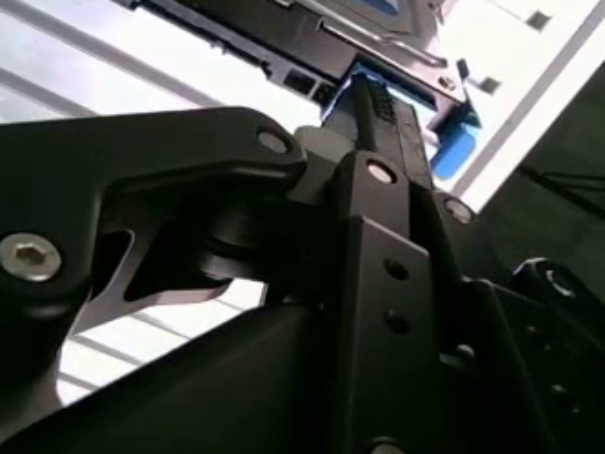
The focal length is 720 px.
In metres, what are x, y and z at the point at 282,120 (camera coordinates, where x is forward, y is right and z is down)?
(0.378, -0.010, -0.056)

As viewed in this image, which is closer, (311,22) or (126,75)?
(311,22)

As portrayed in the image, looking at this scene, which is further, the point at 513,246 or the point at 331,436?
the point at 513,246

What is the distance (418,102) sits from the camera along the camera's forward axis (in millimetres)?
191

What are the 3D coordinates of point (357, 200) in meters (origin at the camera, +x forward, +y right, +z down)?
(0.114, 0.009, -0.004)

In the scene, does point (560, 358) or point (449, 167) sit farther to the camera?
point (449, 167)

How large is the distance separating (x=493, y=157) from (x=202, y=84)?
0.159 metres

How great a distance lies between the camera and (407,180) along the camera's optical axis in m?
0.132

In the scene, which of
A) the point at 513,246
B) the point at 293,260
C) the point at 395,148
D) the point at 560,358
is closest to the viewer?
the point at 560,358

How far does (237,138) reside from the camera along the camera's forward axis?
0.380 ft

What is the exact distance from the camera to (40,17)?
349 mm

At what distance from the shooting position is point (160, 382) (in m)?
0.075

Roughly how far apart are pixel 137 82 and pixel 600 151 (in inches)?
44.03

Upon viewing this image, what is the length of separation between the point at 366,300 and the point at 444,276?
0.027 m

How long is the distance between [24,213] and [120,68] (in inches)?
11.74

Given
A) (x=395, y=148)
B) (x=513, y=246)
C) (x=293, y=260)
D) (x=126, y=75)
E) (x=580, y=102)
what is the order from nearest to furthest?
(x=293, y=260), (x=395, y=148), (x=126, y=75), (x=580, y=102), (x=513, y=246)

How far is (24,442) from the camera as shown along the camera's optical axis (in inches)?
2.54

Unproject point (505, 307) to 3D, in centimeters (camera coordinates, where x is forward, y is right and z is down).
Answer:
(9.9, 2.8, 1.1)

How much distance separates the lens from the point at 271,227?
12.0 centimetres

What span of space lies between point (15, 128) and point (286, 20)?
105 mm

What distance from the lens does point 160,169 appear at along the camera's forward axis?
100mm

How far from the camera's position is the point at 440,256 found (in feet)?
0.377
